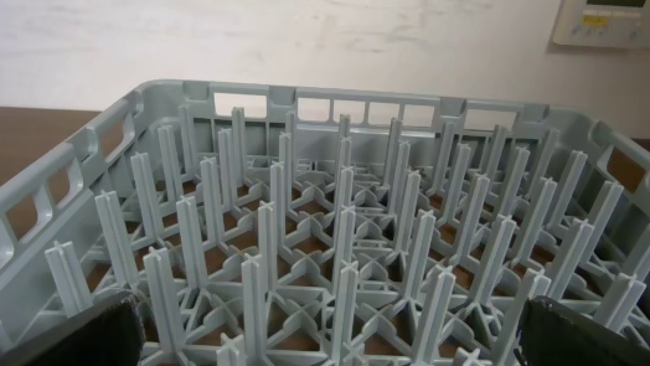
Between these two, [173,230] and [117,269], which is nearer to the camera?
[117,269]

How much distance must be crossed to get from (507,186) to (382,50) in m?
0.276

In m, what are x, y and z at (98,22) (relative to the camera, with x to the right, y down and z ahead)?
(-0.310, -0.220, 0.545)

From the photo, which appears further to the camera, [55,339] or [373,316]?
[373,316]

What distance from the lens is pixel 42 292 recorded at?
0.908ft

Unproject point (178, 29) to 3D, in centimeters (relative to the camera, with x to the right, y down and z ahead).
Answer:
(-20.2, -21.2, 54.9)

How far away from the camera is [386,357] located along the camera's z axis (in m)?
0.259

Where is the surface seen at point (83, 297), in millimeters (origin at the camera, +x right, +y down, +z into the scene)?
(-143, 67, 241)

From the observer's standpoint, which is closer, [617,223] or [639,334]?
[639,334]

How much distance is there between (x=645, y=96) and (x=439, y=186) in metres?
0.409

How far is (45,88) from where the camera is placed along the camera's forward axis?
0.595 meters

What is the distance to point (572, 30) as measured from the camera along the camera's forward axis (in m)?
0.539

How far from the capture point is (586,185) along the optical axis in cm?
42.9

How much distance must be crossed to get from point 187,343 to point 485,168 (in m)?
0.363

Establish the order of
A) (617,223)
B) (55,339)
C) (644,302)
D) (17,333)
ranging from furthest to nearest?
(617,223) → (644,302) → (17,333) → (55,339)

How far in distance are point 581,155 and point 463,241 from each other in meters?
0.136

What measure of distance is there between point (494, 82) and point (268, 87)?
0.349 m

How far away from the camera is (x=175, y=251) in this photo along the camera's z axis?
1.063ft

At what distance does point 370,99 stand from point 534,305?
1.211 ft

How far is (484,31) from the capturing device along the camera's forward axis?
54.6 cm

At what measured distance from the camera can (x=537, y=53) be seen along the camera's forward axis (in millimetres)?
562

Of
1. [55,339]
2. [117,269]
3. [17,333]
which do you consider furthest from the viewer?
[117,269]

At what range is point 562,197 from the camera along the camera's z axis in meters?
0.386
